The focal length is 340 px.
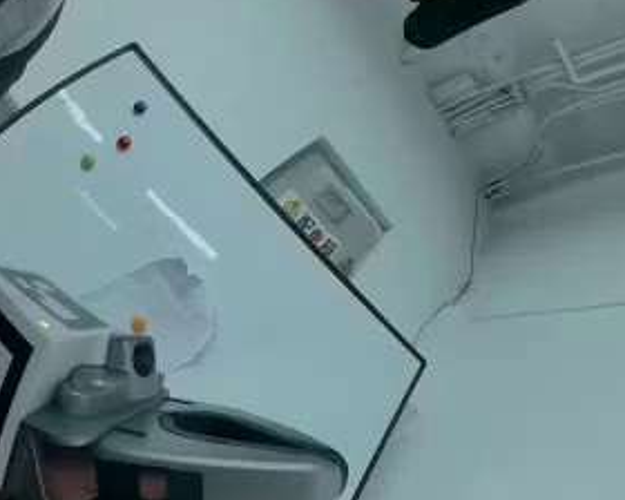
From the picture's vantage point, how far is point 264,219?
0.889 m

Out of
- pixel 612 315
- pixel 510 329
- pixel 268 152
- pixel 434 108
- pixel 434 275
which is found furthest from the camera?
pixel 434 108

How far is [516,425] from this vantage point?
29.70 inches

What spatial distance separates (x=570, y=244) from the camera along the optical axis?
1.201 metres

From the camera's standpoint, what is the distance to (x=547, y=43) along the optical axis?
1.277 metres

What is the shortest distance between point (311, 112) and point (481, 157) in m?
1.011

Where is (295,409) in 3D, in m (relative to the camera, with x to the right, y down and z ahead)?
(-0.059, 0.370, 0.778)

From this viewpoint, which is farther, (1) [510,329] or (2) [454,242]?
(2) [454,242]

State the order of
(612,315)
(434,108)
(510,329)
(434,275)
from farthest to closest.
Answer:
(434,108) → (434,275) → (510,329) → (612,315)

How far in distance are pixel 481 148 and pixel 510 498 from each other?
1.776 meters

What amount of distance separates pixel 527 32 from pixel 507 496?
190.6 centimetres

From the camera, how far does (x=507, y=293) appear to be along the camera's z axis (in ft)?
4.161

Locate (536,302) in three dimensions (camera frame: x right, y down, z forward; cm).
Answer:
(84.1, 17.0, 109.0)

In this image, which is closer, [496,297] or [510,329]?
[510,329]

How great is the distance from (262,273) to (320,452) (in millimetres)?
707

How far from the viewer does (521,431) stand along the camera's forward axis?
72.6cm

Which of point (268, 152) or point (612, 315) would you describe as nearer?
point (612, 315)

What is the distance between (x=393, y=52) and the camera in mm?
1767

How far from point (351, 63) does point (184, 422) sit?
67.95 inches

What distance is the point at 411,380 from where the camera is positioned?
94.0 cm

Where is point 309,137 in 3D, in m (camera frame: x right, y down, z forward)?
(-0.026, -0.434, 1.392)

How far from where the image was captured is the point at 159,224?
77.2 centimetres

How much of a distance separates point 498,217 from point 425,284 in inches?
30.15
